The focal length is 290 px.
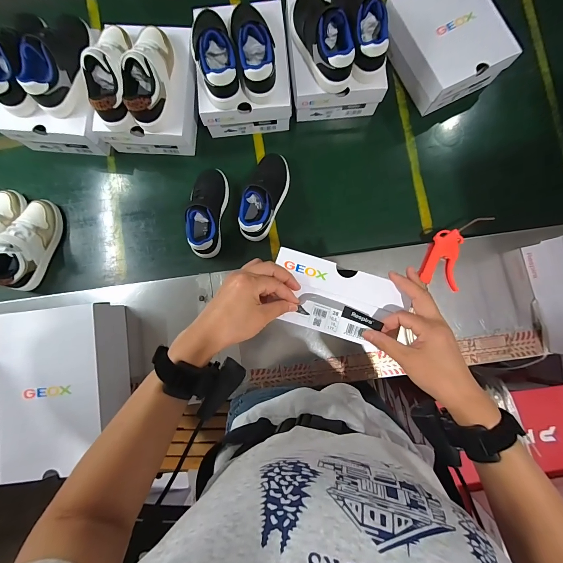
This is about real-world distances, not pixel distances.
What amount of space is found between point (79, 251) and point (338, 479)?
2.413 ft

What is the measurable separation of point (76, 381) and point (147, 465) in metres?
0.297

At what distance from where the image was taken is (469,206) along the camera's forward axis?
26.85 inches

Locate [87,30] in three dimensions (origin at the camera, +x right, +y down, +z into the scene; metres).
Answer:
(-0.391, -0.508, 0.588)

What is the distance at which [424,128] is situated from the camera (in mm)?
684

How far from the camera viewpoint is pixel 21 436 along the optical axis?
1.660 ft

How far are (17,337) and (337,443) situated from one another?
572mm

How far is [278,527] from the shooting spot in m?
0.157

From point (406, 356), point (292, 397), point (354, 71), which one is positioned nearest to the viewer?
point (406, 356)

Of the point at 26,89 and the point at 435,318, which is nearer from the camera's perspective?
the point at 435,318

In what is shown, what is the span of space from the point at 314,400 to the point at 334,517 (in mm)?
238

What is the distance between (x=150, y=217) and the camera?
66.8 centimetres

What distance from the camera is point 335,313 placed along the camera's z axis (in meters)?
0.382

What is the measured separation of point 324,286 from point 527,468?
277 millimetres

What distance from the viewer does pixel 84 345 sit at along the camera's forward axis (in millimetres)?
505

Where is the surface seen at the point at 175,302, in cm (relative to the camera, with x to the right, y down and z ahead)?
(-22.6, 4.5, 62.2)

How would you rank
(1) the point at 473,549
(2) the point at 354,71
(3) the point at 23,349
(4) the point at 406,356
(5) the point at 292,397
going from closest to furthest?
1. (1) the point at 473,549
2. (4) the point at 406,356
3. (5) the point at 292,397
4. (3) the point at 23,349
5. (2) the point at 354,71

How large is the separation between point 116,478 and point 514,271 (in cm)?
80.5

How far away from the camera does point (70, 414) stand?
50.9 centimetres

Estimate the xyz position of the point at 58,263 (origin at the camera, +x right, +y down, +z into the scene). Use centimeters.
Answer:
(-50.6, -4.1, 66.0)

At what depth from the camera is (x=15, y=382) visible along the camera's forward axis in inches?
20.04

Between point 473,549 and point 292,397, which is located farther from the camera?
point 292,397

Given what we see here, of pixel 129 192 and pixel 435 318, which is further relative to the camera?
pixel 129 192
